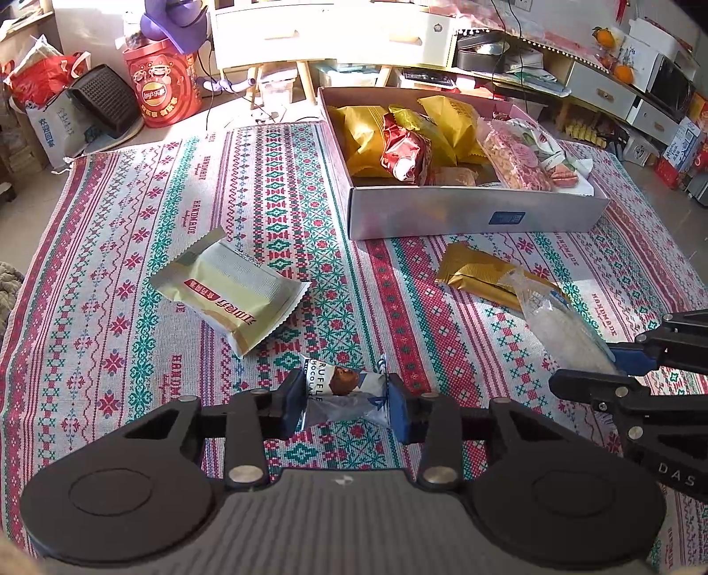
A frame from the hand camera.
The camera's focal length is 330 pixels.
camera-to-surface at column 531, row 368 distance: 0.18 m.
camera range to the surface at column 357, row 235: 0.22 m.
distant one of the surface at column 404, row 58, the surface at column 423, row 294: The surface at column 404, row 58.
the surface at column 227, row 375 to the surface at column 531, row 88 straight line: 1.38 m.
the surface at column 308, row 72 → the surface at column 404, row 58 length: 0.33 m.
